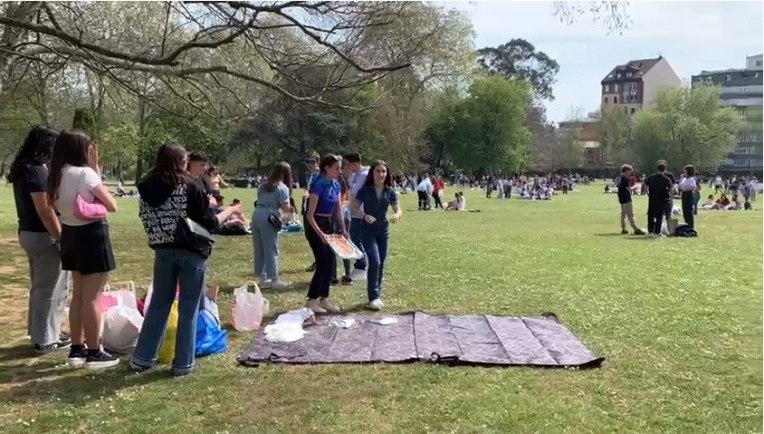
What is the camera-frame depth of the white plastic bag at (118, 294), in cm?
592.2
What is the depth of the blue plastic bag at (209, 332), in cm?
567.6
